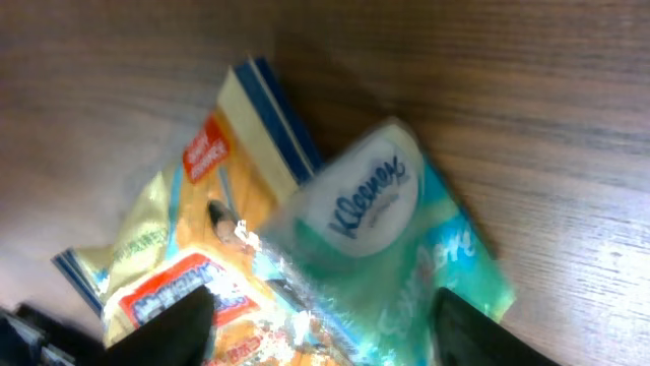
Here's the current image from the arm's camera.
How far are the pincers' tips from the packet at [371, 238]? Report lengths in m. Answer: 0.025
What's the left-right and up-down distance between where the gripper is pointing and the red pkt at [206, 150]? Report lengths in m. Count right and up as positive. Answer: [-0.041, 0.033]
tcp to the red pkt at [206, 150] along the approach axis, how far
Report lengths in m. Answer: 0.038
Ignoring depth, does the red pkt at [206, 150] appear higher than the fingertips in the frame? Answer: yes
